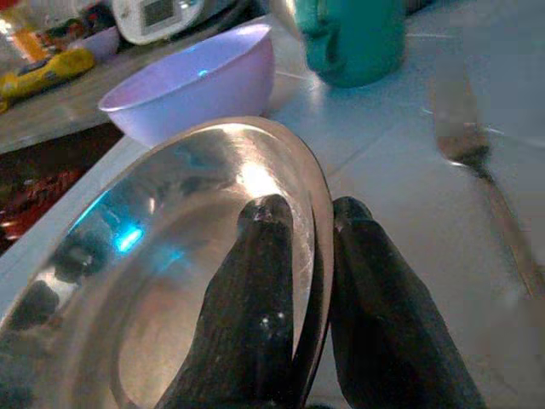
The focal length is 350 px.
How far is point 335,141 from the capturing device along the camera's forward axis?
0.685ft

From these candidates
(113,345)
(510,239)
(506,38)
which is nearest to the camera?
(510,239)

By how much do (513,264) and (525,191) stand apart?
38 millimetres

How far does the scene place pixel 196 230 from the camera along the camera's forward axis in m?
0.170

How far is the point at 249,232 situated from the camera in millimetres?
77

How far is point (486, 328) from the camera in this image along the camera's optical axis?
10.0 cm

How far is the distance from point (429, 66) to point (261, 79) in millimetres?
124

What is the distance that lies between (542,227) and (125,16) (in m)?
0.942

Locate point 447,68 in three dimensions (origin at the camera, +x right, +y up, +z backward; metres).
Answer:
(0.121, 0.091, -0.238)

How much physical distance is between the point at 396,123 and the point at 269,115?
0.107 m

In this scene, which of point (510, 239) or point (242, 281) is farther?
point (510, 239)

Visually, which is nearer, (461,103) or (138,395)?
(138,395)

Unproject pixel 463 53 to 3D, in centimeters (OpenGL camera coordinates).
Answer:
(13.9, 10.7, -25.0)

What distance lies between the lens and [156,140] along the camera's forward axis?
0.771ft

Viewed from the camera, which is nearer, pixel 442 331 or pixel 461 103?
pixel 442 331

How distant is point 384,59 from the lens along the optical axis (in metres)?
0.253

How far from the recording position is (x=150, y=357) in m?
0.136

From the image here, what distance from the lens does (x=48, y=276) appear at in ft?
0.549

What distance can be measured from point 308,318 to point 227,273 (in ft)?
0.061

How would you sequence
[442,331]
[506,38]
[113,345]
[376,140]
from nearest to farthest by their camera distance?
[442,331], [113,345], [376,140], [506,38]

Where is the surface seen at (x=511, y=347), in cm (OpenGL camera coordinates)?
(6.5, -4.0, -9.4)

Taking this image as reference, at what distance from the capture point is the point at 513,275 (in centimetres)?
10.9

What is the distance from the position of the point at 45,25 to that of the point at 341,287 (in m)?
1.322
